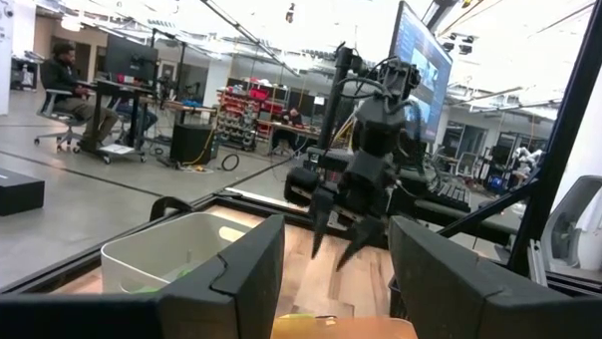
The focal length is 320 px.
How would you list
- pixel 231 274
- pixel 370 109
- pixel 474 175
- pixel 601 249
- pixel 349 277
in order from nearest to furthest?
pixel 231 274, pixel 370 109, pixel 349 277, pixel 601 249, pixel 474 175

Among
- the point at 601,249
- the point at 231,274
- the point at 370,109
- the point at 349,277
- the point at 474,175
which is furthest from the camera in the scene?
the point at 474,175

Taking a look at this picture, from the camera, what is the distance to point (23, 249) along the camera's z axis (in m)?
1.87

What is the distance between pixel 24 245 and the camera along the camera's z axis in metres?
1.91

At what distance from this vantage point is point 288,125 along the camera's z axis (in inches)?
185.41

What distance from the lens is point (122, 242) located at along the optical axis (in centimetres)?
38.8

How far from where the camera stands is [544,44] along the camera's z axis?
13.148 feet

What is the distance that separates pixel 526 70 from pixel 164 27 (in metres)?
5.22

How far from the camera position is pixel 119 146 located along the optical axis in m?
4.00

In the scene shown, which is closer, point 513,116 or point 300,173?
point 300,173

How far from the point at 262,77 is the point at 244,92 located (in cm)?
44.9

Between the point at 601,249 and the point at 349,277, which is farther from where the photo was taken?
the point at 601,249

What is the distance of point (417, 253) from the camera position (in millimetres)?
83

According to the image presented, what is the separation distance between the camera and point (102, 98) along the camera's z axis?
3.75 meters

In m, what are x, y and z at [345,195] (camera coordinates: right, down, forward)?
(0.058, 0.035, 0.423)

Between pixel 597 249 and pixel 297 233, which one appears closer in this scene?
pixel 297 233

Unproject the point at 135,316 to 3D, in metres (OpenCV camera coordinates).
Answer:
(-0.018, 0.016, 0.036)

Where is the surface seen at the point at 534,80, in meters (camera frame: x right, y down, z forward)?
(3.054, -1.166, 4.107)

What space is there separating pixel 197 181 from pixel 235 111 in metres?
1.57

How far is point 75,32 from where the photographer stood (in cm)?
501.6

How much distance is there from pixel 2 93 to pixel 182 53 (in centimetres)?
236.4

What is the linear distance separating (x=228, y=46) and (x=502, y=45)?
3.88 metres

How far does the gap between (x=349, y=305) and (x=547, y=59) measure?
16.269ft
